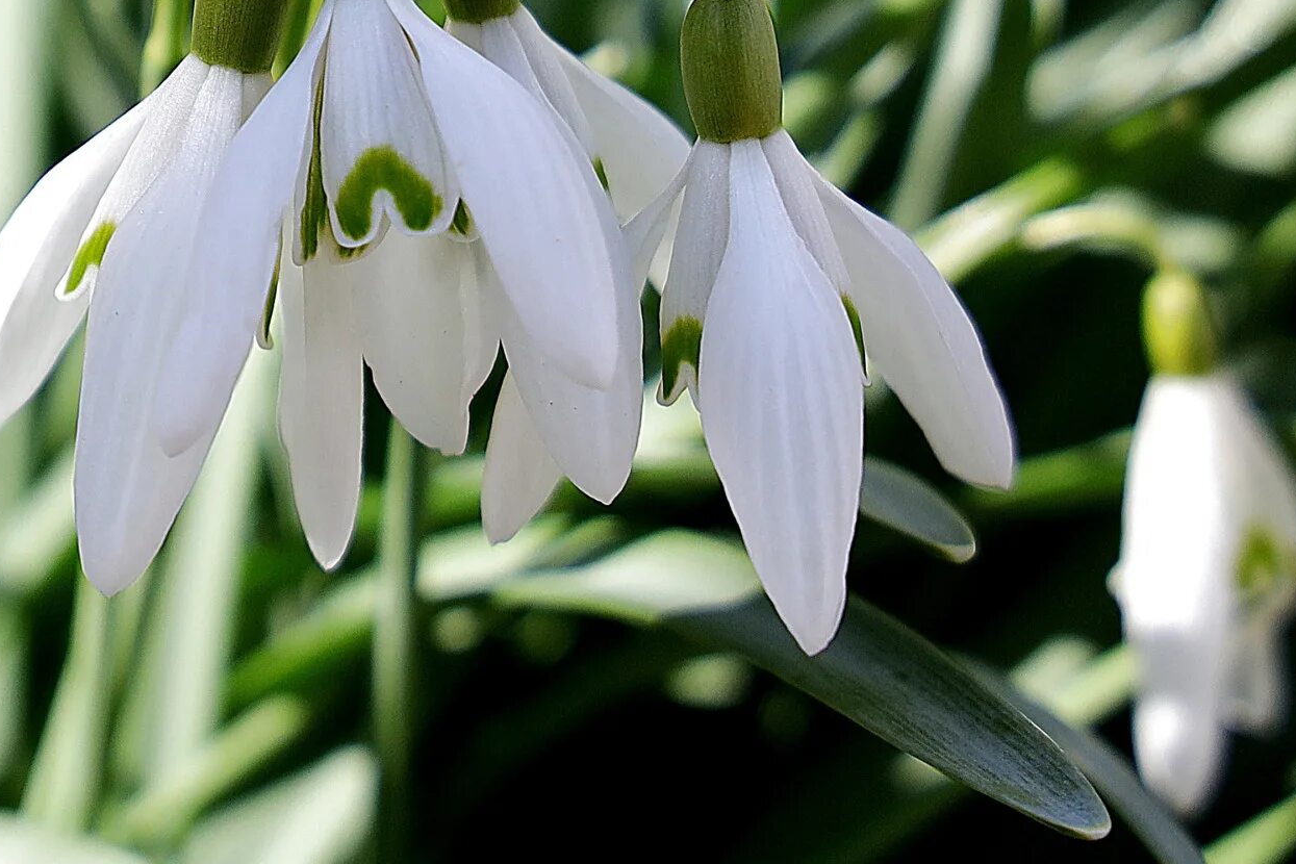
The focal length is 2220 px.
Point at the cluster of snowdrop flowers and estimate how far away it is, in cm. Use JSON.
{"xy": [464, 243], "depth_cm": 9.3}
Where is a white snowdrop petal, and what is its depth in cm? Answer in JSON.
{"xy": [135, 357], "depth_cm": 8.3}
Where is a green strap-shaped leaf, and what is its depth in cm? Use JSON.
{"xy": [835, 675], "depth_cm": 9.5}
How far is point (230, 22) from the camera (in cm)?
8.8
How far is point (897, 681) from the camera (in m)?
0.094
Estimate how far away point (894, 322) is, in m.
0.091
